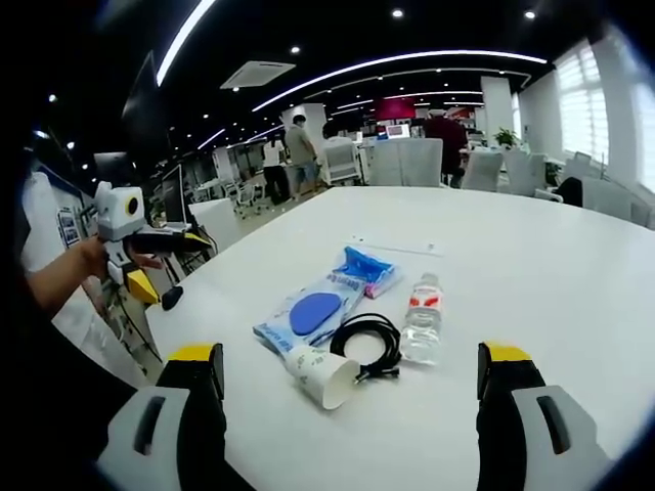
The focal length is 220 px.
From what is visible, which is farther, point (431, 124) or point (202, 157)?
point (202, 157)

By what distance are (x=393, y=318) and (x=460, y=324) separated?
0.388 feet

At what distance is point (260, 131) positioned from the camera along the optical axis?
527.7 cm

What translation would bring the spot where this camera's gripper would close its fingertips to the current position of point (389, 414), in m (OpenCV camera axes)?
(0.044, 0.152, 0.086)

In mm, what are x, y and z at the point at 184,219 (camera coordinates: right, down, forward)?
(-652, -128, 694)

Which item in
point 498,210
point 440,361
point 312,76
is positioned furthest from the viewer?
point 312,76

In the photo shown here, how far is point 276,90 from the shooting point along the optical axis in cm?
393.4

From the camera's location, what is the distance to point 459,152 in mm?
2338

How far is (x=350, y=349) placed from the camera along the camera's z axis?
1.051 feet

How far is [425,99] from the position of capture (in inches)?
181.47

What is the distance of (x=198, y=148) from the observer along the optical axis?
4.719m

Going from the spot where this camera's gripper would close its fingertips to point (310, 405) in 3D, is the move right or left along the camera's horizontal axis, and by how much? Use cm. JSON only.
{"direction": "left", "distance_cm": 6.0}

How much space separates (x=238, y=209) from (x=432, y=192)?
4.501 m

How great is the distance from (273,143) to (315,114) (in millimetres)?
1959

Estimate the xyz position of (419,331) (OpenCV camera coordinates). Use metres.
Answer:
(0.105, 0.117, 0.286)

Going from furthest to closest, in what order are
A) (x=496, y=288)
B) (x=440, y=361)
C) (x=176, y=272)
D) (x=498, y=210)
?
(x=176, y=272) → (x=498, y=210) → (x=496, y=288) → (x=440, y=361)

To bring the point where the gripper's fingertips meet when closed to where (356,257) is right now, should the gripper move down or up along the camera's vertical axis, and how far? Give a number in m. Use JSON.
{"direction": "up", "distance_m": 0.042}

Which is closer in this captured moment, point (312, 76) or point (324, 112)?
point (312, 76)

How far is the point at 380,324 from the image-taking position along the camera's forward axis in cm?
34.2

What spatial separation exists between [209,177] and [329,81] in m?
4.181

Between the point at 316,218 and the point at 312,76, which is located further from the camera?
the point at 312,76

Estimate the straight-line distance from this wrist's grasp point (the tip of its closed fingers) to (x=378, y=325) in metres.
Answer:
0.227

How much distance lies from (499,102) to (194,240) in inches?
245.45

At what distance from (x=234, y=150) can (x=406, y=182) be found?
5666 millimetres

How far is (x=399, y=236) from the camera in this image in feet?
2.017

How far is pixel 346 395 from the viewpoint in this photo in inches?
9.74

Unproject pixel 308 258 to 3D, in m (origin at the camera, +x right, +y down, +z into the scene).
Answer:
(-0.105, 0.020, 0.603)
